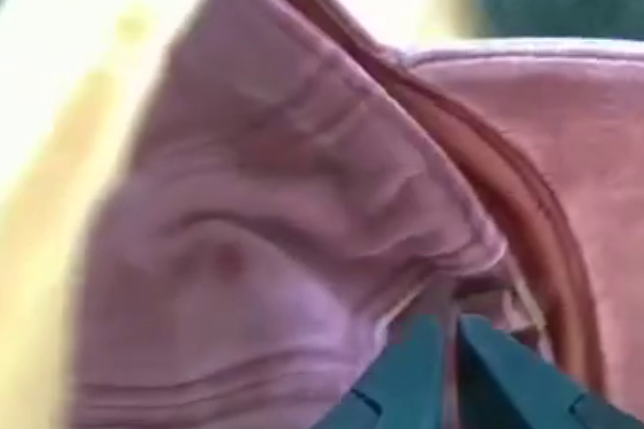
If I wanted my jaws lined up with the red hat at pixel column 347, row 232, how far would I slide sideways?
0.9 inches to the left
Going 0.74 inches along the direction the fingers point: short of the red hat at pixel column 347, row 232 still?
yes
